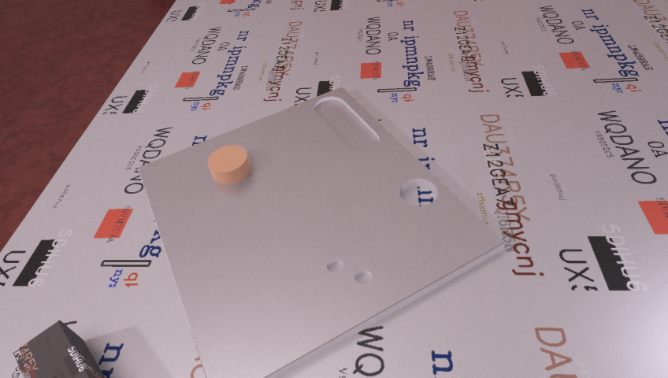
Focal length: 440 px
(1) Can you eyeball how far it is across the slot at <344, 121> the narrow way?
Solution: About 2.6 centimeters
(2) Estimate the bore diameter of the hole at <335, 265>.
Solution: About 1.0 centimeters
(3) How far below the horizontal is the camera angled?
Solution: About 47°
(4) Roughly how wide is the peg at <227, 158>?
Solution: About 2.9 centimeters
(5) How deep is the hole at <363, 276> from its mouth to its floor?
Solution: About 0.4 centimeters
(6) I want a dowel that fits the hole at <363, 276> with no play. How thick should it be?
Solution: About 1.0 centimeters
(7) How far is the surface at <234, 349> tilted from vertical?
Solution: About 90°
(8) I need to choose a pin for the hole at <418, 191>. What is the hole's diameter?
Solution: About 2.5 centimeters
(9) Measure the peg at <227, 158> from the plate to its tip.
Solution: About 1.2 centimeters
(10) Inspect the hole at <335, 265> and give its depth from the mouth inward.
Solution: About 0.4 centimeters
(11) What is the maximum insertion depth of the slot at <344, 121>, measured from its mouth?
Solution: About 0.3 centimeters
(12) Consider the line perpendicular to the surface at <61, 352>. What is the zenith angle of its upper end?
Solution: About 0°
